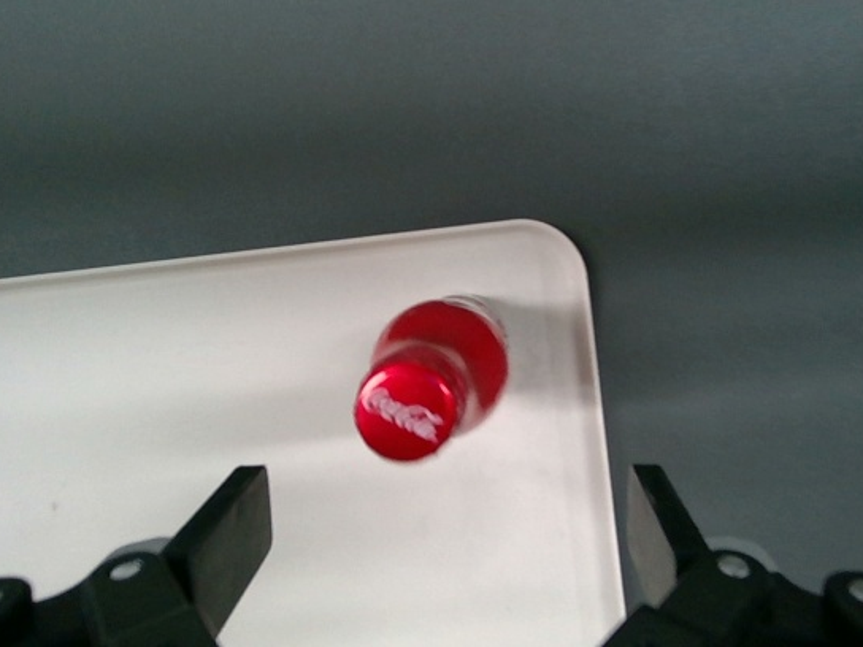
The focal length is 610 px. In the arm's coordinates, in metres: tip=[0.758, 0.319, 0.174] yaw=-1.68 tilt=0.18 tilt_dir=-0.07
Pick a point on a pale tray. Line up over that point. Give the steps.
Pale tray: pixel (156, 394)
Going straight down, the gripper lands at: (469, 381)
Gap right in the picture ~ -0.177 m
Gap up in the picture ~ -0.004 m
Picture right, in the arm's axes = (cos(yaw), sin(yaw)) = (cos(-1.68), sin(-1.68)) = (-0.109, -0.994)
Picture up, in the arm's axes = (-sin(yaw), cos(yaw)) = (0.994, -0.109)
Move = gap right * picture right + gap up * picture up = -0.177 * (-0.109, -0.994) + (-0.004) * (0.994, -0.109) = (0.015, 0.176) m
Target = tip + move = (0.758, 0.319) + (0.015, 0.176) = (0.773, 0.495) m
Length of the move = sqrt(0.015**2 + 0.176**2) = 0.177 m
Lined up already (within 0.02 m)? 0.177 >= 0.02, so no
